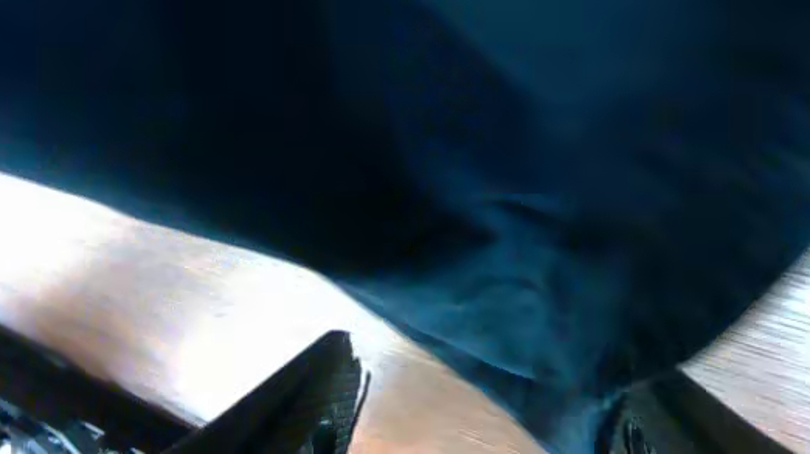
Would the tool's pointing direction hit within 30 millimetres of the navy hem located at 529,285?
yes
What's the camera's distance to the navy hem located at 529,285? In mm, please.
I'd say 106 millimetres.
